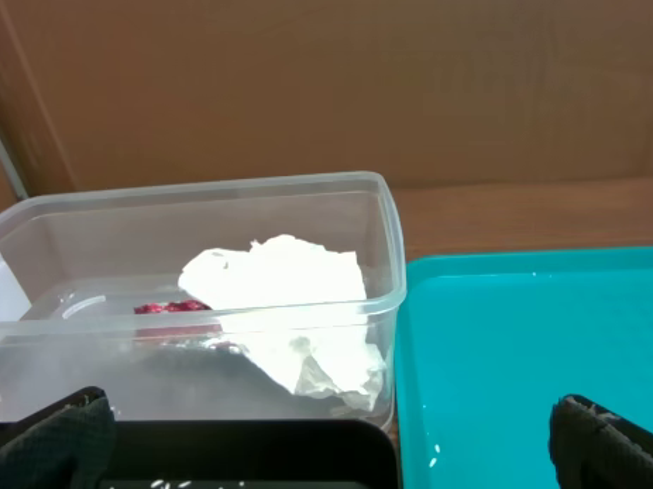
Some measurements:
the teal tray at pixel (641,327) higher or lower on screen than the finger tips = higher
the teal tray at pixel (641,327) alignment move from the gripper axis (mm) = 233 right, 132 down
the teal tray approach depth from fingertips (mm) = 214
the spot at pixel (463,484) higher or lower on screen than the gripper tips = lower
